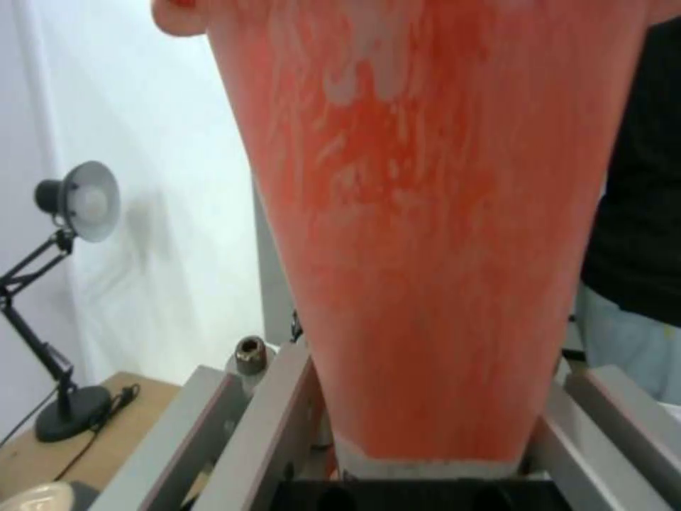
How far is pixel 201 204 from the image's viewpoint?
0.788 m

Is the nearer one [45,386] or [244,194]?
[244,194]

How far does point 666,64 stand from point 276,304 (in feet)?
3.092

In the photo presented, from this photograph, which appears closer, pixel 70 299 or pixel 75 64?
pixel 75 64

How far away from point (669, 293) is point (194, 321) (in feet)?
3.610

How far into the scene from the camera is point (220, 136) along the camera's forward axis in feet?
2.413

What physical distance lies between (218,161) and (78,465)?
0.544 meters

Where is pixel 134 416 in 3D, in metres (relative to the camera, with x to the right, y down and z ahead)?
(-0.488, 0.286, 0.816)

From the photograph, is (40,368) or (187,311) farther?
(40,368)

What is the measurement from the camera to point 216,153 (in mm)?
747

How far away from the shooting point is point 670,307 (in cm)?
75.7

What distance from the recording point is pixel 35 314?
0.978 metres

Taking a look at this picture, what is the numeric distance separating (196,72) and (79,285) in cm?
66.6

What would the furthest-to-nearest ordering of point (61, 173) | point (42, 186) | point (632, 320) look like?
point (61, 173), point (632, 320), point (42, 186)

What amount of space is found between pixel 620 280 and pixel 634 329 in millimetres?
92

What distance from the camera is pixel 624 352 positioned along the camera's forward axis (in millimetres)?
842

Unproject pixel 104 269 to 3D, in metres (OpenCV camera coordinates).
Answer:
(-0.662, 0.028, 0.965)

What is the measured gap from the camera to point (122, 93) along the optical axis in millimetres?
828

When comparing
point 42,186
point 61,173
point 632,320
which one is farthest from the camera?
point 61,173

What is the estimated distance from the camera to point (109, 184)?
73.3 cm

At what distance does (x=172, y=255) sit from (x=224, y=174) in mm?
232

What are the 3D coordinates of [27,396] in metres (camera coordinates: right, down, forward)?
(-0.907, 0.306, 0.995)

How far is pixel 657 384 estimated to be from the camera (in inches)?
31.43
